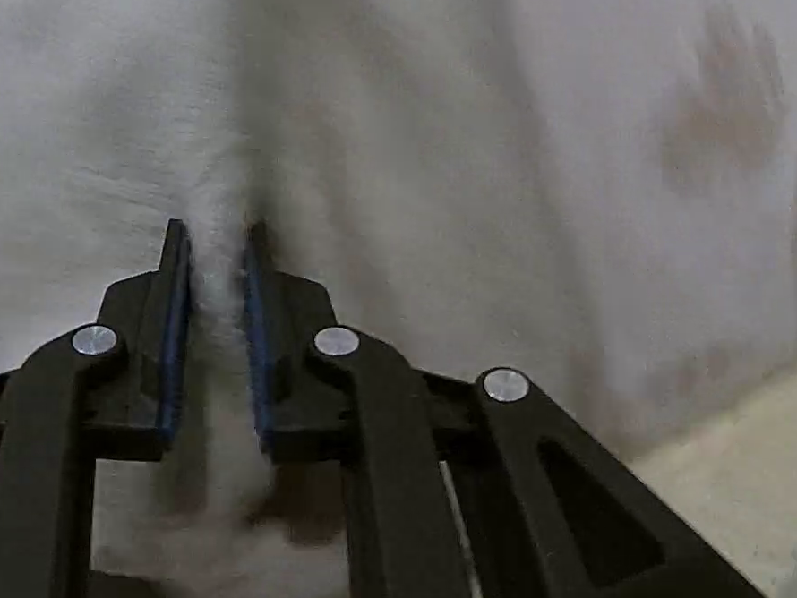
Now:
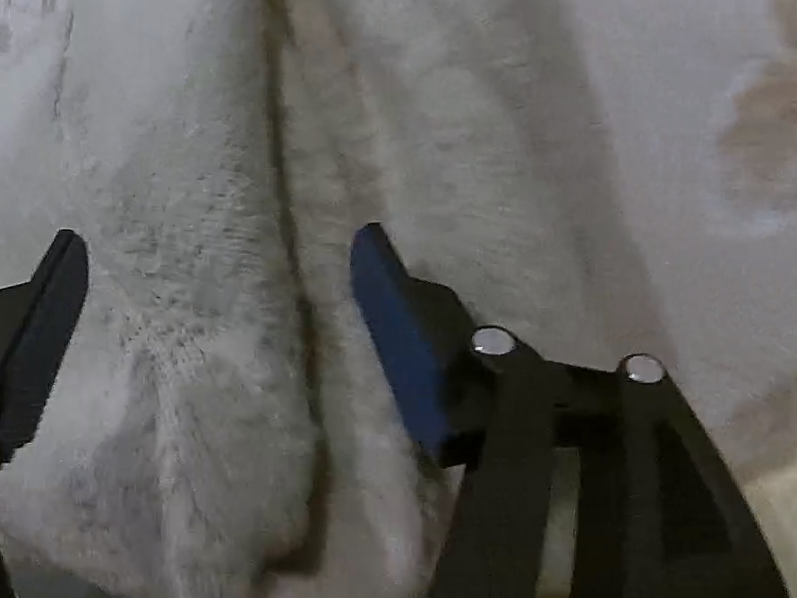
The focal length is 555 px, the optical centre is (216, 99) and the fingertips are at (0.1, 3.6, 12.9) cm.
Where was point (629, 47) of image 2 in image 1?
[580, 55]
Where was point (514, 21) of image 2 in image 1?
[478, 16]
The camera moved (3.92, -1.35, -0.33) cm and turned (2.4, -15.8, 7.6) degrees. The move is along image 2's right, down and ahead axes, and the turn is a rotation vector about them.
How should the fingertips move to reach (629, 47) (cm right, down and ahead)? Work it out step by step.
Match in image 1: (580, 55)
Lens distortion: noticeable, but triangulation still works here
Corrected for the turn = (580, 55) rotated by (-2.4, 15.8, -7.6) degrees = (841, -3)
Parallax in x = 841 - 629 = 212 px
Pixels from centre = 841 - 216 = 625 px
Depth = (focal length * move right - pixels from centre * move ahead) / parallax = (555 * 3.92 - 625 * (-0.33)) / 212 = (2175.6 - (-206.25)) / 212 = 2381.85 / 212 = 11.2 cm
Right of the camera ~ 10.5 cm
Down from the camera ~ -1.3 cm
From the fingertips = (right, down, depth) - fingertips = (10.5, -1.3, 11.2) - (0.1, 3.6, 12.9) = (10.4, -4.9, -1.7) cm
Between the fingers? no
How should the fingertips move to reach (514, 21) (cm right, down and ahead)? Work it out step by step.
Match in image 1: (478, 16)
Lens distortion: noticeable, but triangulation still works here
Corrected for the turn = (478, 16) rotated by (-2.4, 15.8, -7.6) degrees = (680, -26)
Parallax in x = 680 - 514 = 166 px
Pixels from centre = 680 - 216 = 464 px
Depth = (focal length * move right - pixels from centre * move ahead) / parallax = (555 * 3.92 - 464 * (-0.33)) / 166 = (2175.6 - (-153.12)) / 166 = 2328.72 / 166 = 14.0 cm
Right of the camera ~ 8.4 cm
Down from the camera ~ -2.2 cm
From the fingertips = (right, down, depth) - fingertips = (8.4, -2.2, 14.0) - (0.1, 3.6, 12.9) = (8.3, -5.8, 1.1) cm
Between the fingers? no
